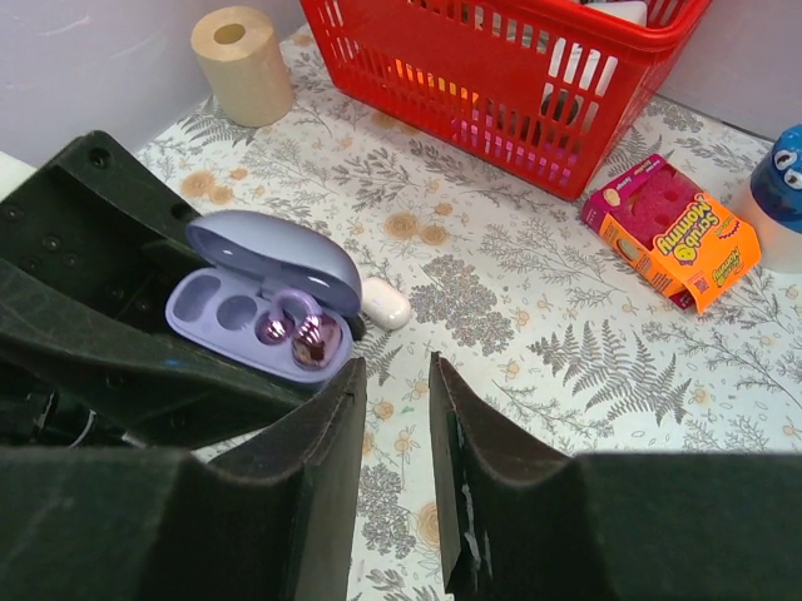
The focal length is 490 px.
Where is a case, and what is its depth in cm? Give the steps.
Pixel: (260, 253)
Opposite edges: (244, 363), (291, 222)
Span in pixels = √((291 − 244)² + (363 − 222)²) = 149 px
Physical span ≈ 4.7 cm
Distance from the camera = focal length × physical span ÷ span in pixels = 490 × 4.7 ÷ 149 = 15.5 cm
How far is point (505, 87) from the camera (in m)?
0.488
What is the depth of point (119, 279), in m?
0.189
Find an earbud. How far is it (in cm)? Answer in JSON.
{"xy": [318, 334], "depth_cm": 15.0}
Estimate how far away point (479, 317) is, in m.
0.526
